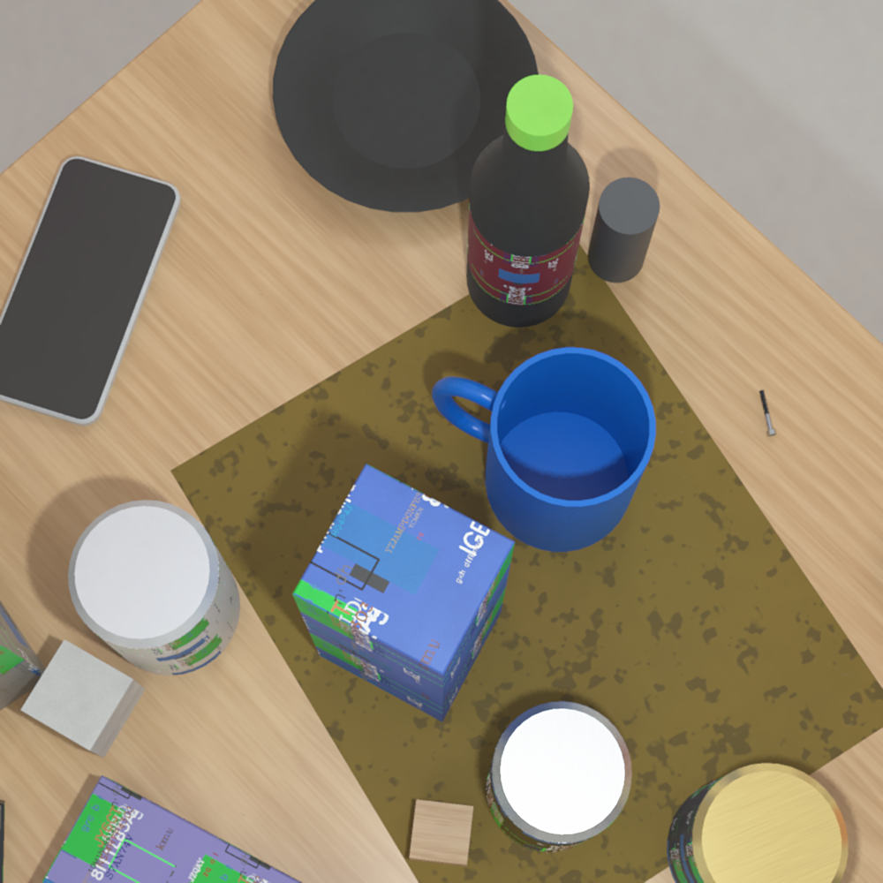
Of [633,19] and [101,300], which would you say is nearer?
[101,300]

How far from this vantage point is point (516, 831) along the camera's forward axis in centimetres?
89.9

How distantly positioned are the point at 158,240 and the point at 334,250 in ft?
0.329

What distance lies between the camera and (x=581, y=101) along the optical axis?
1.089 meters

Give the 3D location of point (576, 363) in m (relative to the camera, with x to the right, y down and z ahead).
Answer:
(0.069, -0.040, 0.946)

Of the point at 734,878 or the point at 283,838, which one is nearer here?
the point at 734,878

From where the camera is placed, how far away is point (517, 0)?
193.6cm

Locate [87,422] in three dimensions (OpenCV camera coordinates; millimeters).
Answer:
(-197, -11, 1032)

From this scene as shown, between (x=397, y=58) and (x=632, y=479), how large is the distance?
12.80 inches

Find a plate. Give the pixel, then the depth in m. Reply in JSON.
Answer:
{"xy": [397, 95], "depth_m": 1.085}

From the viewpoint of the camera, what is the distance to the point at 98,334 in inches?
41.07

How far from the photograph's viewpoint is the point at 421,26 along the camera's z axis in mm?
1094

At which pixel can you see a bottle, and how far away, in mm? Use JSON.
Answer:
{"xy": [527, 208], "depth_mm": 900}

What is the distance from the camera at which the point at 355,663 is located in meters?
0.948

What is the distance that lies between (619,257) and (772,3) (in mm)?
1014

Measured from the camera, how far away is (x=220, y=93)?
109.0 cm

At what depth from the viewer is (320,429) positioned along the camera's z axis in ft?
3.404

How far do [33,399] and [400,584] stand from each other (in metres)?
0.313

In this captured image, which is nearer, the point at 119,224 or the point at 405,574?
the point at 405,574
